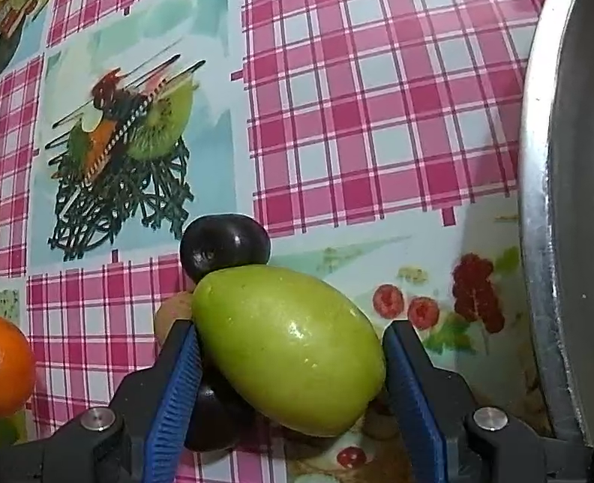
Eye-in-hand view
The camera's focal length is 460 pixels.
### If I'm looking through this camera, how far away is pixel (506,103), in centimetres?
The camera is 12.6 centimetres from pixel (506,103).

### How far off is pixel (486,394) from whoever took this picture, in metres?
Looks like 0.117 metres.

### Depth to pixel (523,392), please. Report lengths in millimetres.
113 millimetres, roughly.

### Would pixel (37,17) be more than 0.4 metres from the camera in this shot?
no

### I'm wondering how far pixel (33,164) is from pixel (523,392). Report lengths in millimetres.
Close to 229 millimetres.

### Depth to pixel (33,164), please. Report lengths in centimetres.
About 20.1 centimetres from the camera.

